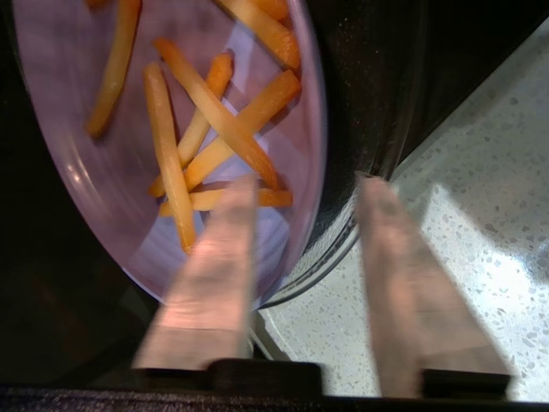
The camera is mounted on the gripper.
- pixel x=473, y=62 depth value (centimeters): 14.1
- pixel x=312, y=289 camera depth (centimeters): 24.8
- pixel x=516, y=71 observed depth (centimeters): 14.2
